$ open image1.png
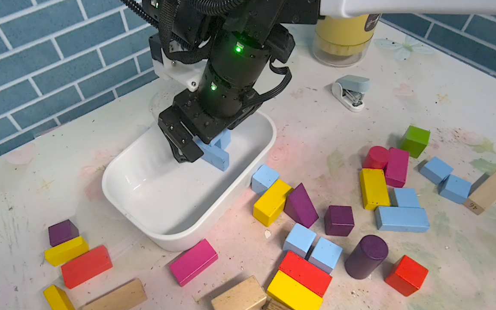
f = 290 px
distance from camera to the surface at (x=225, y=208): 38.9 cm.
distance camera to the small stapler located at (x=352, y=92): 54.4 cm.
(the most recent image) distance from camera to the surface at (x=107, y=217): 40.3 cm.
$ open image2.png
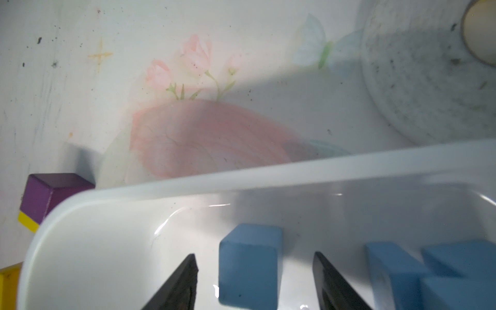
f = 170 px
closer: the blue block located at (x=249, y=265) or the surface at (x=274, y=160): The blue block located at (x=249, y=265).
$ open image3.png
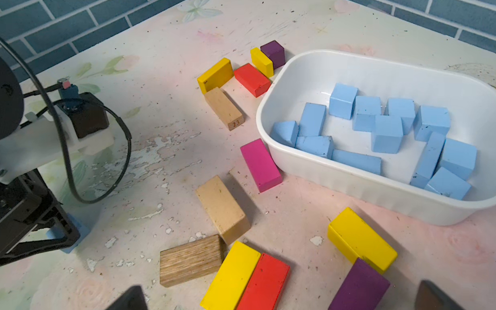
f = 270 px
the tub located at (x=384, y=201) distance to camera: 26.0 cm.
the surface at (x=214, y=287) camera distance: 25.8 cm.
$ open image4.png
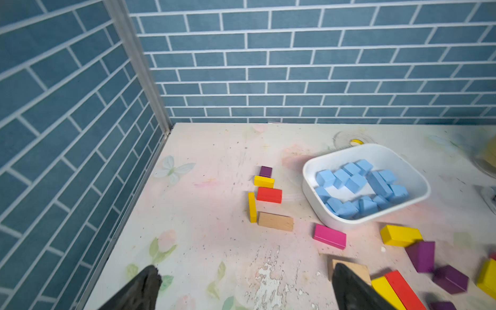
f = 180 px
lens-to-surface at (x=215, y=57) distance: 52.9 cm.
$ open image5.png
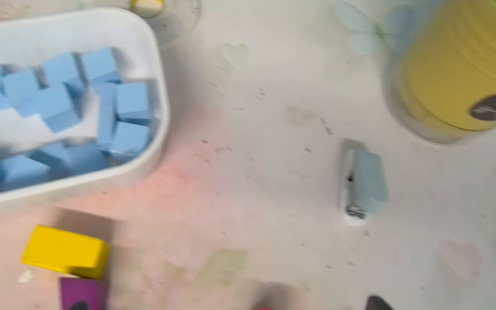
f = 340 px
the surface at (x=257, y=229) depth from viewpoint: 33.5 cm.
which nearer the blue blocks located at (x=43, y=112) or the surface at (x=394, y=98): The blue blocks located at (x=43, y=112).
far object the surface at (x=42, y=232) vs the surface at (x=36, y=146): The surface at (x=36, y=146).
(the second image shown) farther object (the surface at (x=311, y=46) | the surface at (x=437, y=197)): The surface at (x=311, y=46).
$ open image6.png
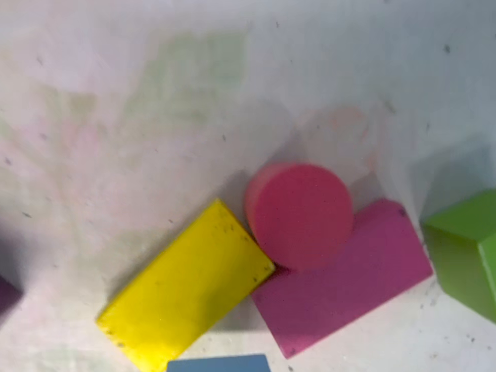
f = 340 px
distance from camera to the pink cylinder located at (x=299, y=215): 10.2 cm.
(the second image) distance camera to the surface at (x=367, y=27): 10.4 cm.
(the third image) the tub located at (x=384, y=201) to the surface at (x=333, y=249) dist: 6.8 cm.
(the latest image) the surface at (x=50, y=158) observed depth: 11.9 cm.
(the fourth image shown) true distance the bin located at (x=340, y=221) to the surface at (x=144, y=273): 34.1 cm.
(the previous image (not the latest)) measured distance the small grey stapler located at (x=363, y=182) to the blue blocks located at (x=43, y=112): 30.4 cm.
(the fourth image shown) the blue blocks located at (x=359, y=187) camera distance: 41.8 cm.
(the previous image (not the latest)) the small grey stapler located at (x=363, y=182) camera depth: 31.7 cm.
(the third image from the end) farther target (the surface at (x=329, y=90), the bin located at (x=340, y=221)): The surface at (x=329, y=90).
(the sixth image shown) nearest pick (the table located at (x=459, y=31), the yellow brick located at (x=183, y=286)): The yellow brick.
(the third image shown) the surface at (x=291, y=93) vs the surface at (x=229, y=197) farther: The surface at (x=291, y=93).
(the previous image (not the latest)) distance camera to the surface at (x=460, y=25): 28.5 cm.
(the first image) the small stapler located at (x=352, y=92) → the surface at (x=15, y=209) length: 58.5 cm.
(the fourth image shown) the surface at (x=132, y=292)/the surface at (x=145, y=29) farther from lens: The surface at (x=145, y=29).
